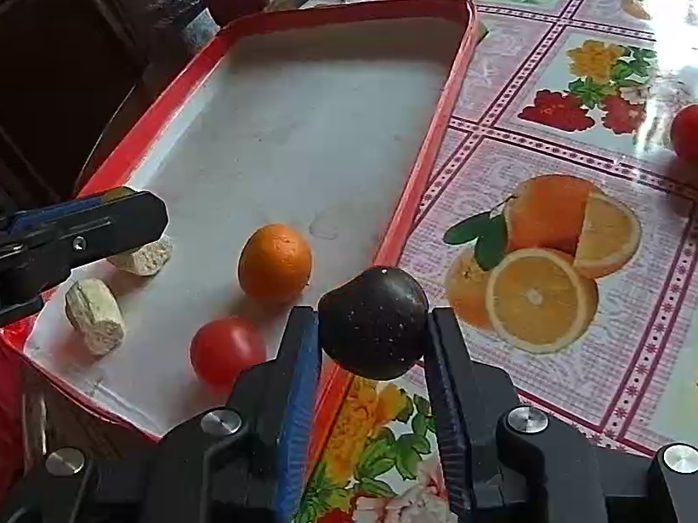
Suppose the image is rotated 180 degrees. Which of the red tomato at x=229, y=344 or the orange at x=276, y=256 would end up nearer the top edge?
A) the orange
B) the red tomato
B) the red tomato

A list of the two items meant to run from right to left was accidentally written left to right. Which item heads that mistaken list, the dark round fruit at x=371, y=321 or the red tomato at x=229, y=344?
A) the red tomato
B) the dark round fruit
A) the red tomato

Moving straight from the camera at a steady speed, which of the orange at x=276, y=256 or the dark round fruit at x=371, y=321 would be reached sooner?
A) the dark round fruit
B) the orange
A) the dark round fruit

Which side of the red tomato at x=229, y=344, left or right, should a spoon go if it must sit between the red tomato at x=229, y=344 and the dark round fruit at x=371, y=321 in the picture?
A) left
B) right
B) right

